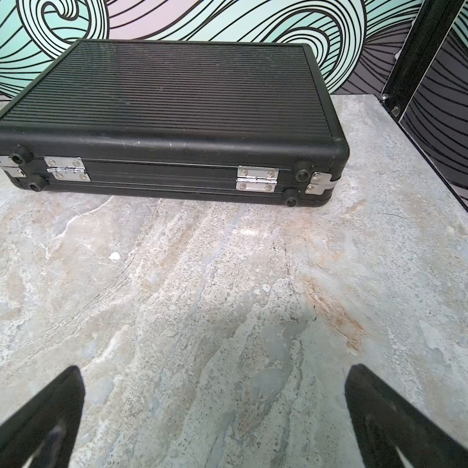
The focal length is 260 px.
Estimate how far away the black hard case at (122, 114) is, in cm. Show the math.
Real size ≈ 29.0 cm
Edges: (4, 107), (341, 127)
Size in the image = √((341 − 4)² + (127 − 107)²) = 338 px
Distance from the camera = focal length × real size ÷ size in the image = 260 × 29.0 ÷ 338 = 22.3 cm
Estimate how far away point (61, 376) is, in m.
0.091
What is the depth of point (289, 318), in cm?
18.7
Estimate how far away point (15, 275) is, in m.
0.205
